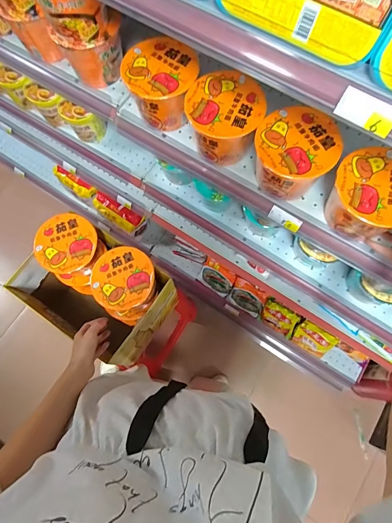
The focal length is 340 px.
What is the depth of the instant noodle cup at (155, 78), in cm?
62.7
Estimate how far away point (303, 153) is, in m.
0.526
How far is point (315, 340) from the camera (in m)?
1.155
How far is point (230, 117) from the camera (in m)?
0.550
